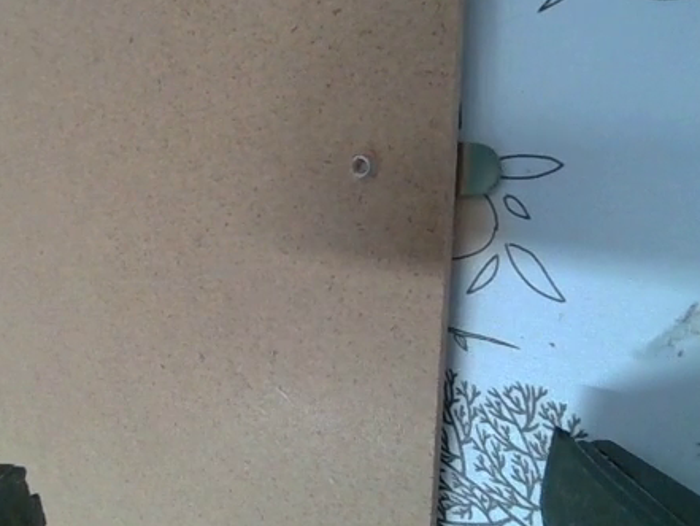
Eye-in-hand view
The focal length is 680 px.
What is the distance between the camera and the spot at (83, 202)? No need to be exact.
I'd say 15 cm.
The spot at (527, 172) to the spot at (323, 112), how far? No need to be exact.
I get 3 cm.
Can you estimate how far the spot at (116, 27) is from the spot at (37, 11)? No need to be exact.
Close to 3 cm.
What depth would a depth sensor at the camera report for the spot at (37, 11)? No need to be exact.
Maybe 14 cm.
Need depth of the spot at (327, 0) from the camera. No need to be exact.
Maybe 10 cm.
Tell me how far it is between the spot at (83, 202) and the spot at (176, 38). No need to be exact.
About 5 cm.
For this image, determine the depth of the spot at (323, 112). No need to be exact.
Looks like 11 cm.
